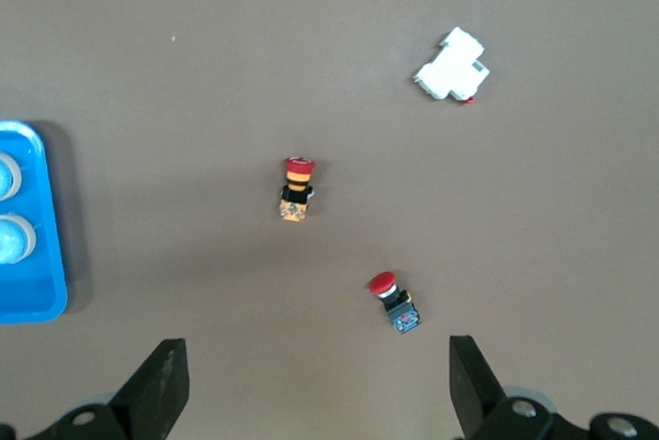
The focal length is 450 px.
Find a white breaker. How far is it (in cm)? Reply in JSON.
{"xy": [450, 67], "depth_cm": 53.1}
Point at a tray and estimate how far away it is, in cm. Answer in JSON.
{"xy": [30, 308], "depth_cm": 59.2}
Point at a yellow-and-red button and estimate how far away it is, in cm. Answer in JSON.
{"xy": [296, 189], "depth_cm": 56.0}
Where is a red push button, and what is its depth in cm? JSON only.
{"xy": [395, 301], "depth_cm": 59.1}
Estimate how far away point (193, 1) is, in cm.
54.5
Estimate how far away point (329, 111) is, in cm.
57.0
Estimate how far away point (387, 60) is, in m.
0.56
